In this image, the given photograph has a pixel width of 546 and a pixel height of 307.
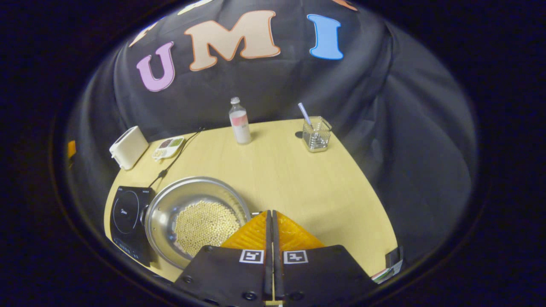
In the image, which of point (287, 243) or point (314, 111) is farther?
point (314, 111)

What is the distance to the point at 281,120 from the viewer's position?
657mm

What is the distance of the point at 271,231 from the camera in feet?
0.322

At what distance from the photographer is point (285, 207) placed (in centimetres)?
30.4

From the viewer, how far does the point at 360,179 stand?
1.114 feet

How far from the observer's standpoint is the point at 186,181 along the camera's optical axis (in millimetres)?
280

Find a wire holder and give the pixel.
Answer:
(316, 135)

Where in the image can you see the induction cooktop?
(128,218)

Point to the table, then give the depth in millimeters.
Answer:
(299, 187), 347 millimeters

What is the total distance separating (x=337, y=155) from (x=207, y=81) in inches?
24.39

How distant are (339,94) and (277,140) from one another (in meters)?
0.393

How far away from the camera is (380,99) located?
0.491 meters

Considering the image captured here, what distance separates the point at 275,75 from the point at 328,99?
0.277 metres

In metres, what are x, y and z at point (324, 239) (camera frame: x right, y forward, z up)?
(0.109, 0.227, -0.198)

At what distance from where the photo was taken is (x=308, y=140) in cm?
43.8

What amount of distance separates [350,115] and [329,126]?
1.133 ft

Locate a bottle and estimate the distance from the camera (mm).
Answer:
(239,127), 466 mm

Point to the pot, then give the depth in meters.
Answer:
(187, 213), 0.293 meters

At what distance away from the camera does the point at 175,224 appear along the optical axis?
0.259 meters

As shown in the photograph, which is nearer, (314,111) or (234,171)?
(234,171)

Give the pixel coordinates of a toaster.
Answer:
[129, 147]

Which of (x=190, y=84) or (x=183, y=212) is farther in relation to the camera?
(x=190, y=84)

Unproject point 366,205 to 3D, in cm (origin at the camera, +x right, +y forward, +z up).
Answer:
(23.8, 27.3, -14.2)
